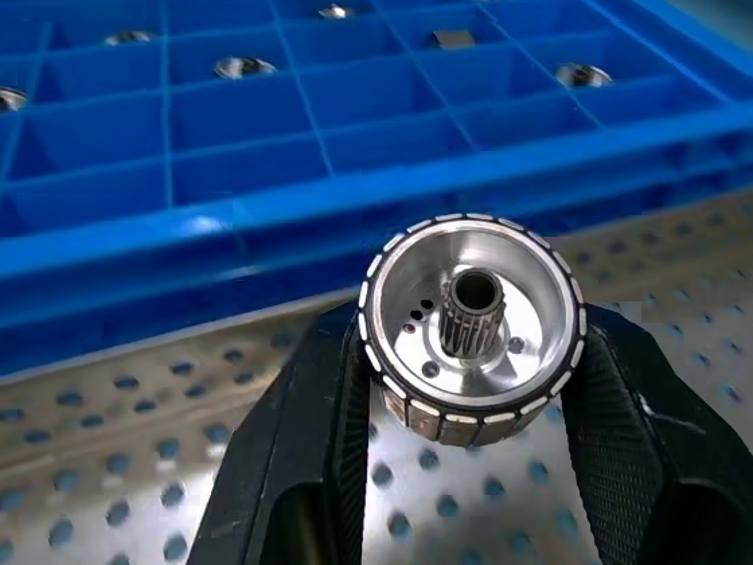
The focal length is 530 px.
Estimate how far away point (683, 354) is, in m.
0.189
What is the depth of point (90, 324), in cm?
15.4
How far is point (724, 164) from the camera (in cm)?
20.6
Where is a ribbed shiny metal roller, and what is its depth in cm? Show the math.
Position in the image: (472, 319)
Endpoints: (372, 367), (576, 284)
Size in pixels = √((576 - 372)² + (367 - 284)²) = 220 px
Actual size ≈ 3.3 cm
Depth = focal length × actual size / size in pixels = 530 × 3.3 / 220 = 8.0 cm
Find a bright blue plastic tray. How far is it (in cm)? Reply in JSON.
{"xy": [157, 194], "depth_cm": 20.0}
